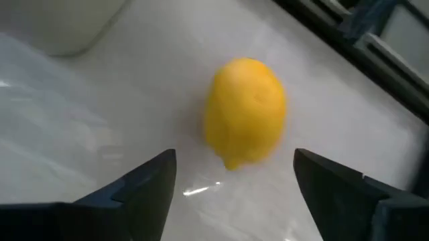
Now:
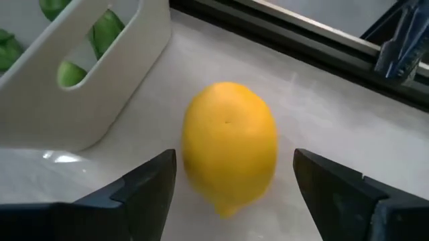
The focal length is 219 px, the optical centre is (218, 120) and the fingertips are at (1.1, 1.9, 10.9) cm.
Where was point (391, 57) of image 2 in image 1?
[352, 20]
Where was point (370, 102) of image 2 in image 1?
[321, 51]
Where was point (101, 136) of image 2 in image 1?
[80, 49]
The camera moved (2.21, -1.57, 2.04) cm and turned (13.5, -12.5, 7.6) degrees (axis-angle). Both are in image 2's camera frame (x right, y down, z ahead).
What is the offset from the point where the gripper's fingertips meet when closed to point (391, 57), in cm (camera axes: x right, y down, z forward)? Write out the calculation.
Match in image 1: (352, 20)
Lens distortion: small, but the parallax is too slight for a reliable depth
Depth ≈ 14.2 cm
Right of the camera ≈ 11.4 cm
Down from the camera ≈ -4.2 cm
From the fingertips = (right, down, depth) − fingertips = (11.4, -4.2, 14.2) − (1.1, 1.9, 10.9) = (10.3, -6.1, 3.3) cm
Is that point where the fingertips would close? no
